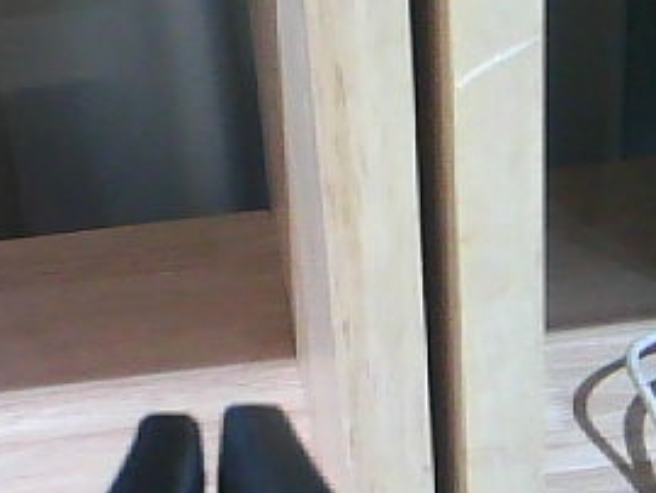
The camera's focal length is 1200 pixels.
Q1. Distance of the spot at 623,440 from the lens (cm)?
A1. The depth is 39.6 cm.

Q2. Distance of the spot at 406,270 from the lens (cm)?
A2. The depth is 22.4 cm.

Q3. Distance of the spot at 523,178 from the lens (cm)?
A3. The depth is 22.0 cm.

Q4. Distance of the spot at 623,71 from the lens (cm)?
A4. The depth is 59.1 cm.

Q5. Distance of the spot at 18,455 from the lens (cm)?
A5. The depth is 40.9 cm.

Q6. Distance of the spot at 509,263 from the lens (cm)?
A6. The depth is 22.6 cm.

